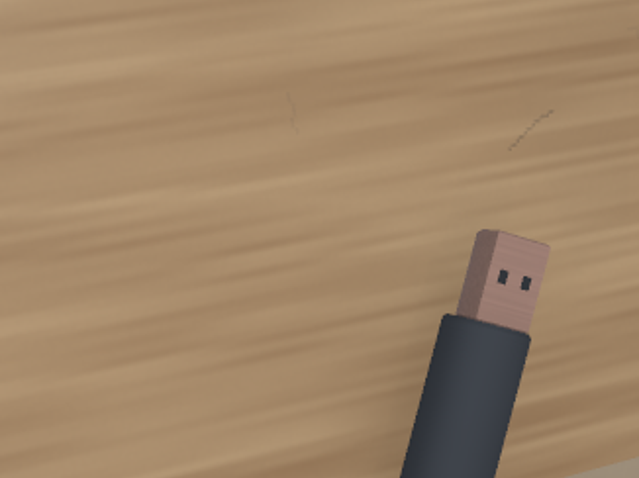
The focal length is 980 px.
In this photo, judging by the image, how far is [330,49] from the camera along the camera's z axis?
130 mm

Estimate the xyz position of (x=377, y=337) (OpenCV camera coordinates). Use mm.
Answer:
(8, 13, 134)

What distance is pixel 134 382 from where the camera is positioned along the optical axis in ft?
0.40

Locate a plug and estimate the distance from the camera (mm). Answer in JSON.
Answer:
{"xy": [463, 422], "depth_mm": 126}

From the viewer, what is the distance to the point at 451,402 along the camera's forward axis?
0.417 feet

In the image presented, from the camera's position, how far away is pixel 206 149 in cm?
12.4

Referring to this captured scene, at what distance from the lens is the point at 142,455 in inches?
4.82

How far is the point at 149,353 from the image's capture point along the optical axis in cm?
12.2

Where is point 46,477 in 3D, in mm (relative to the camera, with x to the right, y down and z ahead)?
(-34, 30, 118)

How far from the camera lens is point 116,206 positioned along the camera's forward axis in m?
0.12

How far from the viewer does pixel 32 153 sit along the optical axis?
0.12m
